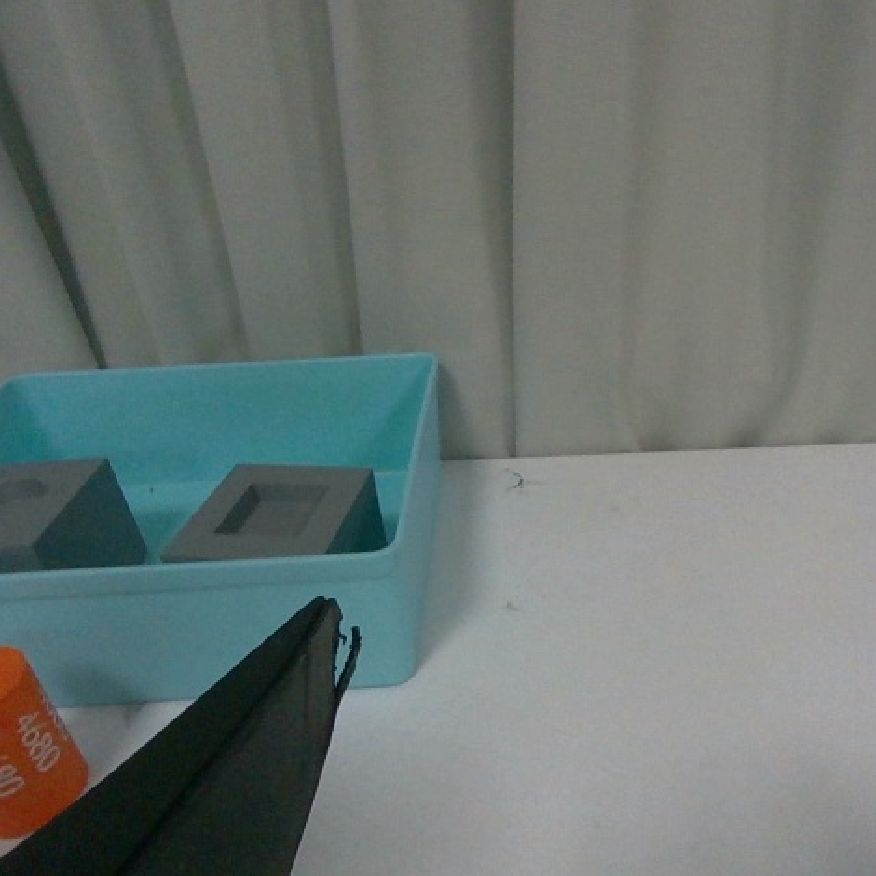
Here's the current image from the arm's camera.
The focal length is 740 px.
the blue box @ (159, 629) in-plane TCP correction: left 0.208 metres, down 0.203 metres
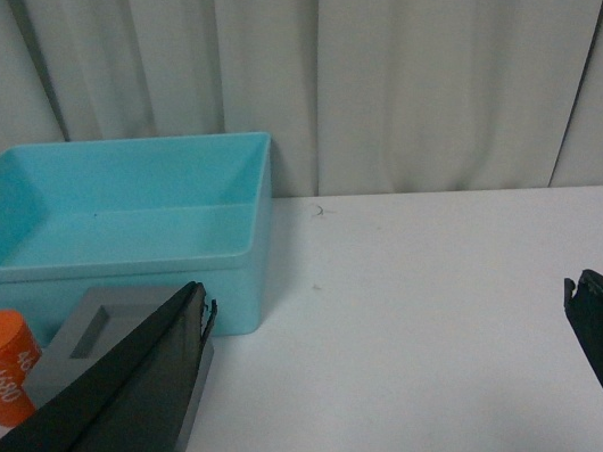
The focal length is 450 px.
the orange cylinder @ (3, 346) in-plane TCP correction: left 0.240 metres, down 0.187 metres
